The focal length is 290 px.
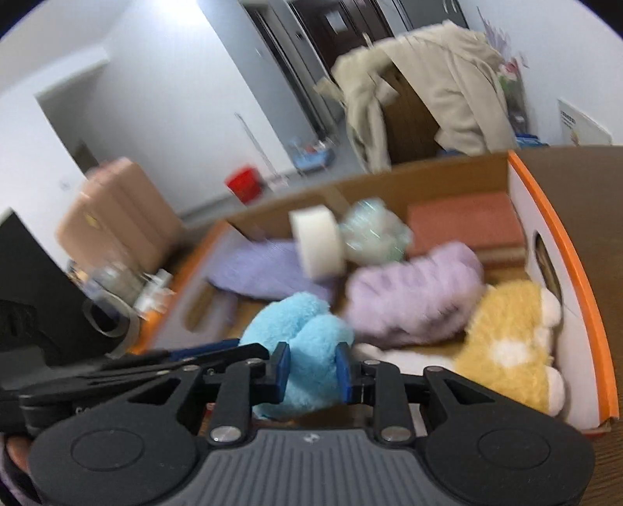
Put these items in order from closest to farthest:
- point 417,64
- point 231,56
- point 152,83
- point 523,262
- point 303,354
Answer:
point 303,354 < point 523,262 < point 417,64 < point 231,56 < point 152,83

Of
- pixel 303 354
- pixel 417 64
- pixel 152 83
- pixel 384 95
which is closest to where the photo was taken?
pixel 303 354

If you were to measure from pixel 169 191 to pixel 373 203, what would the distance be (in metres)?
3.74

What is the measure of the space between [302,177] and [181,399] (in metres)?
2.79

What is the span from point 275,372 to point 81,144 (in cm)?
489.0

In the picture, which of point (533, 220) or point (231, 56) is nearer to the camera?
point (533, 220)

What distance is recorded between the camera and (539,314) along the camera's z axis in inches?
4.52

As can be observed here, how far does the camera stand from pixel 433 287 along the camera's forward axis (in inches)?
6.58

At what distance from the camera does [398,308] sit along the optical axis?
0.18m

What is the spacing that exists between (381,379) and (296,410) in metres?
0.06

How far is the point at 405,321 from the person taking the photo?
171mm

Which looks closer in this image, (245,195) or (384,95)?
(384,95)

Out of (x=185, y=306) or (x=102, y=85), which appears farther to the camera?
(x=102, y=85)

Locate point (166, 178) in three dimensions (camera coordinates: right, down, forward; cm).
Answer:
(-182.5, -127.9, 311.7)

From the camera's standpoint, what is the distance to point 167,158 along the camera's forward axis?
2872mm

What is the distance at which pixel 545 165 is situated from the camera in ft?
0.84

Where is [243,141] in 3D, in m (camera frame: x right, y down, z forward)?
(-0.683, -1.371, 2.538)

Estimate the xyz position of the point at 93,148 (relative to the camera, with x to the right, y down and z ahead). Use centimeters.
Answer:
(-315.6, -192.1, 293.6)

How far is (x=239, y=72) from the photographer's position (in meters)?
1.98

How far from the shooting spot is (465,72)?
55.7cm

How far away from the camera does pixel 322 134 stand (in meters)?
3.35

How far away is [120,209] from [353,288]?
0.47 m

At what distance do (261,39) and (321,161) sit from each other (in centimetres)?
166.9
